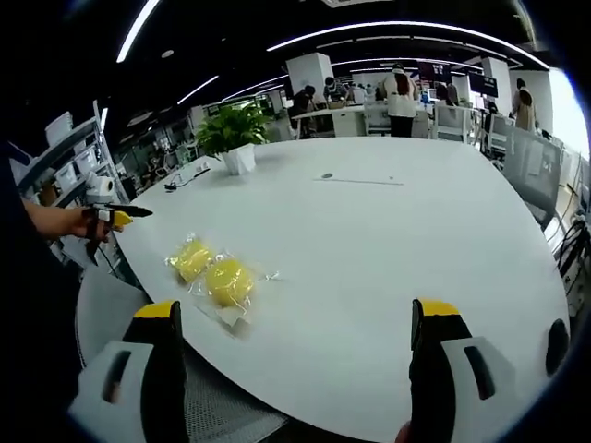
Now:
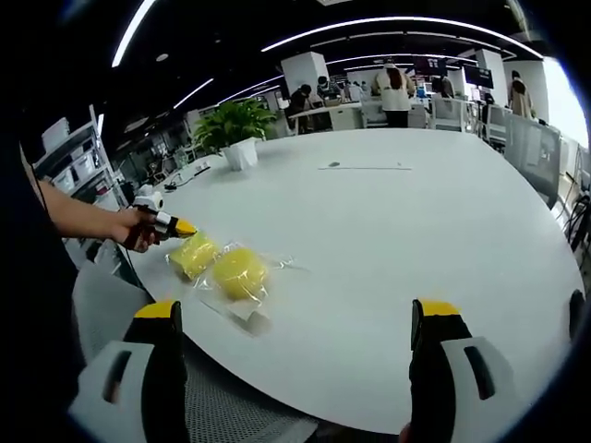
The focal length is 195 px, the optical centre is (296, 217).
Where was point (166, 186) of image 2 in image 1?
[166, 186]
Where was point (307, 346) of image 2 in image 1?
[283, 353]
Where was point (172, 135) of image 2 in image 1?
[175, 130]
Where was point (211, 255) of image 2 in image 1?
[205, 261]
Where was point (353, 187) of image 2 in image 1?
[343, 201]
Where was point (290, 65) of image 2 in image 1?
[295, 65]
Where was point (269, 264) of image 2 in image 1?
[256, 275]
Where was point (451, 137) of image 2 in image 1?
[451, 149]
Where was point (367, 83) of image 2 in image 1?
[372, 86]
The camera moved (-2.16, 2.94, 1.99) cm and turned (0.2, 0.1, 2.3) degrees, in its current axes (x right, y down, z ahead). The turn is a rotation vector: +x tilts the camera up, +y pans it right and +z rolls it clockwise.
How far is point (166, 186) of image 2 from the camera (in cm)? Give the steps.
Same point in image 1: (166, 186)
Lens distortion: too large to triangulate
Depth ≈ 101.9 cm
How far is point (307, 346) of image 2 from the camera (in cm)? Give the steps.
Same point in image 1: (283, 353)
Lens distortion: too large to triangulate
Depth ≈ 18.6 cm
